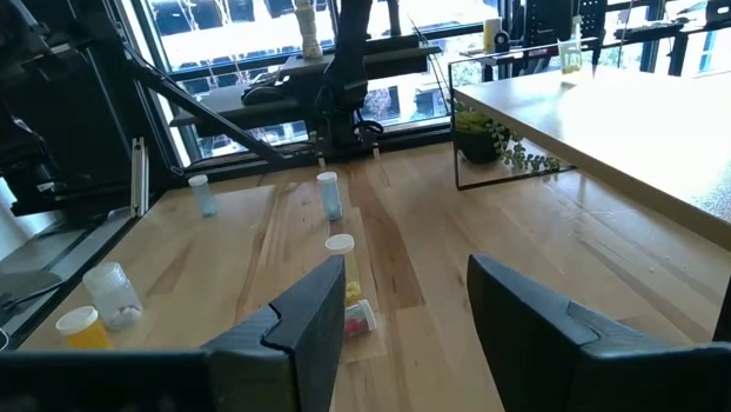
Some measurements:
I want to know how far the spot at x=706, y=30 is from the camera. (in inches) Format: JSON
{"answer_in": 92.8}
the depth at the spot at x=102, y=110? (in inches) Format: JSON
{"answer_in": 26.8}
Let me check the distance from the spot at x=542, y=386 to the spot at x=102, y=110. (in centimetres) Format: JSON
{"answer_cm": 81.4}
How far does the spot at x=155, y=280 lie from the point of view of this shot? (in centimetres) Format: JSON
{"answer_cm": 46.0}
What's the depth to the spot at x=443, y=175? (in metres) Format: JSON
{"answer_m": 0.610}
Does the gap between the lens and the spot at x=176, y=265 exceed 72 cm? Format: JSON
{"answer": false}
